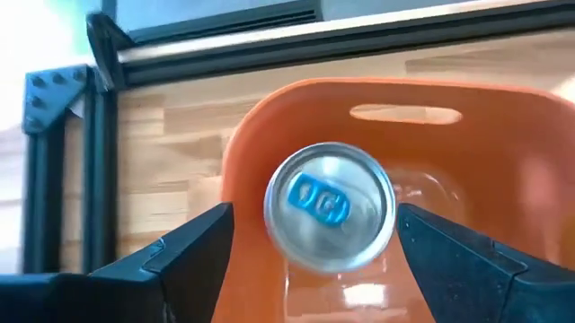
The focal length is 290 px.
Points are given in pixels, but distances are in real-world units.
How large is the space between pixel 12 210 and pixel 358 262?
13.16 inches

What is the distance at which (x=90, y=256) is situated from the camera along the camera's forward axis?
0.805ft

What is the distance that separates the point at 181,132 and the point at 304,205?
7.67 inches

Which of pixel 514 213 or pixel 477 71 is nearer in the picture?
pixel 514 213

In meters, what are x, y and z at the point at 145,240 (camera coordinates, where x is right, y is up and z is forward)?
(-0.130, -0.069, 0.260)

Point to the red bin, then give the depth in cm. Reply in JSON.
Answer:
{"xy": [503, 117], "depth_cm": 16.8}

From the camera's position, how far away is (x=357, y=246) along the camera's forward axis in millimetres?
116

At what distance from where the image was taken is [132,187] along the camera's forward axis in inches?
10.60

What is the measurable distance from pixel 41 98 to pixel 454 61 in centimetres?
37.9

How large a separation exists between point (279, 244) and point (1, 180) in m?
0.32

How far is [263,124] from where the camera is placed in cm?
14.9

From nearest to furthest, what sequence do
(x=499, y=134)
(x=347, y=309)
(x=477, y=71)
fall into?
1. (x=499, y=134)
2. (x=347, y=309)
3. (x=477, y=71)

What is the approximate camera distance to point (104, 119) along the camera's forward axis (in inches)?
10.41

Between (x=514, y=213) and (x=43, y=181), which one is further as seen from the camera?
(x=43, y=181)

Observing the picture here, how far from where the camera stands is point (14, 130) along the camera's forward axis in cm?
28.8

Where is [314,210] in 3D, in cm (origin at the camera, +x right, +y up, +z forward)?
(1.0, -1.9, 11.8)

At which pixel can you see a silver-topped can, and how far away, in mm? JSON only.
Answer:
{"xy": [328, 206], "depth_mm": 118}

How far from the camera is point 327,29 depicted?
0.27 m

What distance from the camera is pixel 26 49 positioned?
308 millimetres
